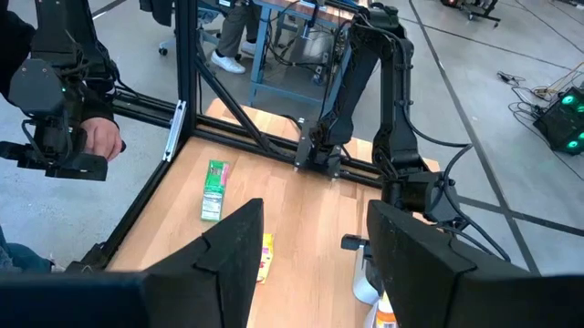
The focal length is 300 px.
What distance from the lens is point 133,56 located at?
2.425 metres

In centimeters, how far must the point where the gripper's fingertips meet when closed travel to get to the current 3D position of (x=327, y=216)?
62.9

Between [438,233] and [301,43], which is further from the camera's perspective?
[301,43]

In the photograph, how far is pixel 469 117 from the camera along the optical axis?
2961 mm

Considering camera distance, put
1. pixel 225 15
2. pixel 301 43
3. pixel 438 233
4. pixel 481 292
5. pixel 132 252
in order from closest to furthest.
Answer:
pixel 481 292
pixel 438 233
pixel 132 252
pixel 225 15
pixel 301 43

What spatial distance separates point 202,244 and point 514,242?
246.3 centimetres

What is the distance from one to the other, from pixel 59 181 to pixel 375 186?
161.4 cm

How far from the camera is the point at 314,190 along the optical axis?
769mm

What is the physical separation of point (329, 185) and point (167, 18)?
2127mm

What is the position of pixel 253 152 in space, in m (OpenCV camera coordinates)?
(-0.103, -0.027, 0.808)

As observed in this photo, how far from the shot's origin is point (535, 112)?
132.23 inches

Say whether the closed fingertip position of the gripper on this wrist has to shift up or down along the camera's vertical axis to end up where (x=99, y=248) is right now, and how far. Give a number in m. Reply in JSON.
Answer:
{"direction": "down", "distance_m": 0.137}

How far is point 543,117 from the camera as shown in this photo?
3.123m

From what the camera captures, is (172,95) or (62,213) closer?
(62,213)

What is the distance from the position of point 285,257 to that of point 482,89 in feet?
12.510

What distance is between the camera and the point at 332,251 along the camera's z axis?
0.659 metres

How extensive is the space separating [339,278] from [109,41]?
2.796 metres

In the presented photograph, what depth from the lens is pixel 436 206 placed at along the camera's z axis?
0.445 metres

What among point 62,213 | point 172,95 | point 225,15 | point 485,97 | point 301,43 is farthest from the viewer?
point 485,97

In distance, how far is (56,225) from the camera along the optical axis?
1384mm

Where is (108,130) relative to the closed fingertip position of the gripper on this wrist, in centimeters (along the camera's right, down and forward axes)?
(-30.9, -7.0, 37.1)

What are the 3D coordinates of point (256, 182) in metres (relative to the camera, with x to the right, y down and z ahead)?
(-0.086, 0.051, 0.746)

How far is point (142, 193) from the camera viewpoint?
0.649 m

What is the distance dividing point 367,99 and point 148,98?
222.6 centimetres

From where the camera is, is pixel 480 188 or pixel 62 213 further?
pixel 480 188

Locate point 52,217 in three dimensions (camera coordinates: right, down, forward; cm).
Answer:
(-114.3, 26.4, 140.6)

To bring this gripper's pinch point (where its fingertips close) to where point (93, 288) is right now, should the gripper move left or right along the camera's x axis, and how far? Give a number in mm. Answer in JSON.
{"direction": "left", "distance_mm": 34}
